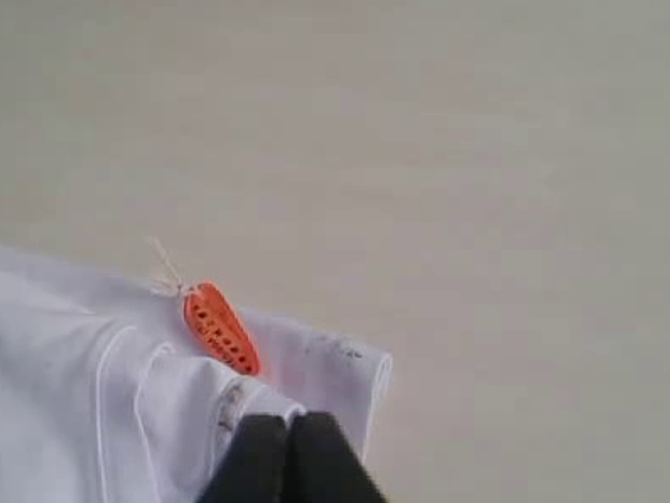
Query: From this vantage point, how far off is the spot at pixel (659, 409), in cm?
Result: about 32.6 centimeters
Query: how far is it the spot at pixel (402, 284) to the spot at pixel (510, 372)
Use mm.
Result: about 61 millimeters
